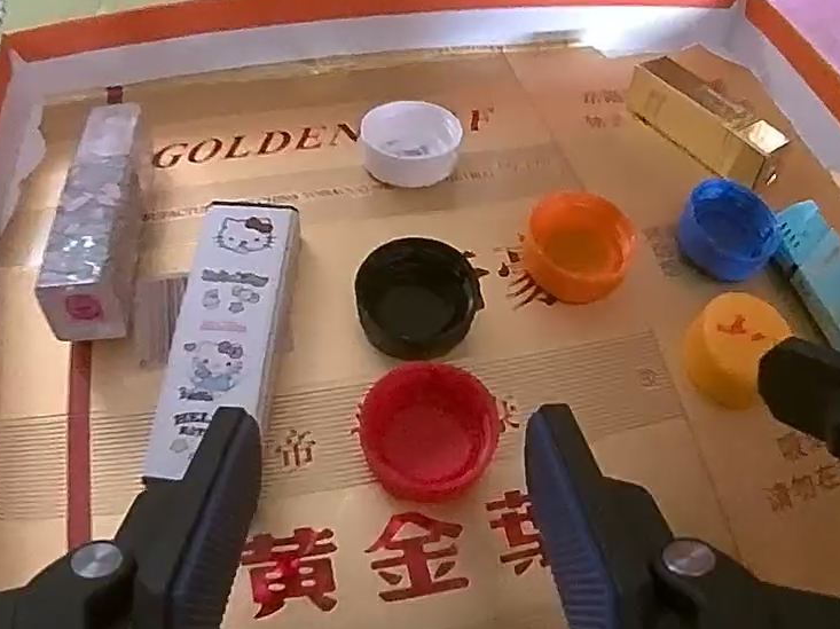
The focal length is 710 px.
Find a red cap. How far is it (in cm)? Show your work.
Pixel: (431, 430)
Opposite edges: (362, 399), (489, 463)
Span in the image = sqrt((489 - 362)^2 + (463 - 399)^2) = 142 px
Real span: about 3.1 cm
Distance = focal length * real span / span in the image = 710 * 3.1 / 142 = 15.5 cm
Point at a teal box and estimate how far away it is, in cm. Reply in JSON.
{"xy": [824, 267], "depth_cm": 18.1}
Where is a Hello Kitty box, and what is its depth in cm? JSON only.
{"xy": [230, 330], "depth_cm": 15.9}
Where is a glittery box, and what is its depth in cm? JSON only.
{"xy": [93, 221], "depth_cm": 16.7}
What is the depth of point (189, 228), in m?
0.195
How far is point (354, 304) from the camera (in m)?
0.181
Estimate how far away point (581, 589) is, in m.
0.084
